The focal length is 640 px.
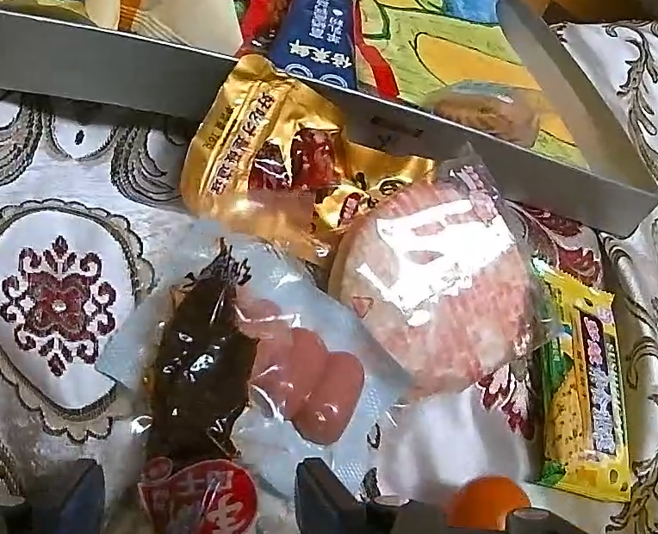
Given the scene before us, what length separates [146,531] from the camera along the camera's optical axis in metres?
0.156

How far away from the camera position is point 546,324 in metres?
0.281

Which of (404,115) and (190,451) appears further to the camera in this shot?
(404,115)

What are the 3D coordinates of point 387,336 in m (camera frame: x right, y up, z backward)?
(0.020, -0.023, -0.215)

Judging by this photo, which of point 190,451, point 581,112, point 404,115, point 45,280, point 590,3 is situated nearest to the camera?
point 190,451

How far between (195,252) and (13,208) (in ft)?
0.198

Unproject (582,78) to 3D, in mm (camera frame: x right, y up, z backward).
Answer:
(178, 129, -405)

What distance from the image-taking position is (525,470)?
0.248 metres

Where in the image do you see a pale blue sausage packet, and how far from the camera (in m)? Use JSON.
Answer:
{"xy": [305, 375], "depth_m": 0.199}

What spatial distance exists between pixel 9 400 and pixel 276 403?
7.9cm

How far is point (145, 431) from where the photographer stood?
16.2 cm

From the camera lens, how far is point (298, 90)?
0.757ft

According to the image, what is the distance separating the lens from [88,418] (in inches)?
6.16

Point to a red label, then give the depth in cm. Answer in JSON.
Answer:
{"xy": [196, 506], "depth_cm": 14.8}

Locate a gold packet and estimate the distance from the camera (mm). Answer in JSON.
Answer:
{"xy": [259, 149], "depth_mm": 225}

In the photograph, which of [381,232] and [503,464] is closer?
[381,232]

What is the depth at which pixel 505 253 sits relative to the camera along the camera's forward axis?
0.763 ft

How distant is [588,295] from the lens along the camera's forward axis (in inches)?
12.00

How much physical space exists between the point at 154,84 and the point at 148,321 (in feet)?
0.316

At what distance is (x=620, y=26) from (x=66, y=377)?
0.517m
